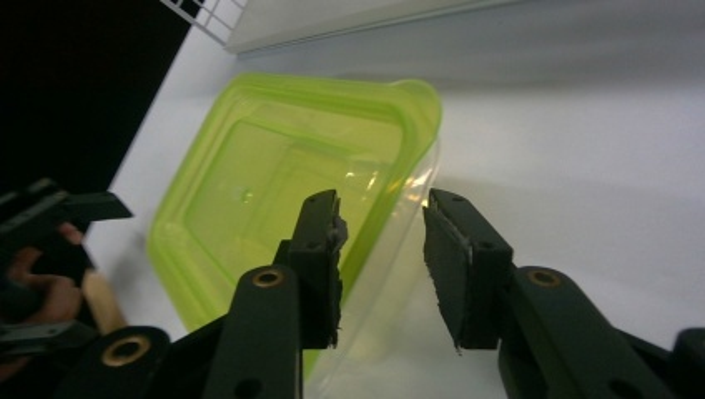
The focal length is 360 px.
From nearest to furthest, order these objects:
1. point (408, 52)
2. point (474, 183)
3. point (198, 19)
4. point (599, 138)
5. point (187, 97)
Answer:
point (599, 138), point (474, 183), point (408, 52), point (187, 97), point (198, 19)

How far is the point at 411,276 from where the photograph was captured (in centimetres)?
14.7

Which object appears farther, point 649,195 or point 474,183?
point 474,183

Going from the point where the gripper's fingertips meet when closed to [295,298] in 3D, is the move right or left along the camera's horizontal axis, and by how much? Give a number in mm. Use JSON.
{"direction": "left", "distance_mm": 19}

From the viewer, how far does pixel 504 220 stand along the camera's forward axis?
0.129 m

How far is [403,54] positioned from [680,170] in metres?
0.133

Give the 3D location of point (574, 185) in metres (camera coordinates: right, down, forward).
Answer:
(0.073, -0.005, 0.118)

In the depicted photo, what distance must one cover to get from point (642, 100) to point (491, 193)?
5.4 centimetres

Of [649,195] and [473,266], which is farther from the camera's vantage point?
[649,195]

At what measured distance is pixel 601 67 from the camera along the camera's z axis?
12.5cm

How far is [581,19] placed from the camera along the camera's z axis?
0.444 feet

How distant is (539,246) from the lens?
0.388ft

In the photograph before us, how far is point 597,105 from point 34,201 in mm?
372

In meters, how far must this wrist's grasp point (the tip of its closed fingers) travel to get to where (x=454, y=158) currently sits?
0.058

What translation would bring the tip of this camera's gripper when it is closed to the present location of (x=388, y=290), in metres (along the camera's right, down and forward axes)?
(0.007, 0.029, 0.039)

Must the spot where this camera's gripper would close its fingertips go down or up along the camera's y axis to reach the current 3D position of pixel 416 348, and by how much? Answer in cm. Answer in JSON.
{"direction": "down", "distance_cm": 4.7}

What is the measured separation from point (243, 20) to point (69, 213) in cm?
21.6

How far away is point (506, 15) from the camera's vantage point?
0.518 ft

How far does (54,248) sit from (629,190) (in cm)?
33.9

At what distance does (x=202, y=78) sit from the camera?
0.389 meters

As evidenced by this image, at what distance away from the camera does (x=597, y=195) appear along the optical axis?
0.113 m

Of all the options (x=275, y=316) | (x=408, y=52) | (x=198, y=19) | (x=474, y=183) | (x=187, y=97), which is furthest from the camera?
(x=198, y=19)

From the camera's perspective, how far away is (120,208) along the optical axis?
10.44 inches

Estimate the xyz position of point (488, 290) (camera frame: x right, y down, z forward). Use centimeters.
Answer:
(2.9, 1.9, 7.5)

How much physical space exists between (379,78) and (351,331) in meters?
0.133

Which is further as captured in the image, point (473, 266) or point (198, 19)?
point (198, 19)

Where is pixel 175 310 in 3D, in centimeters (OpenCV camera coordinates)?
(-12.5, 7.8, 25.6)
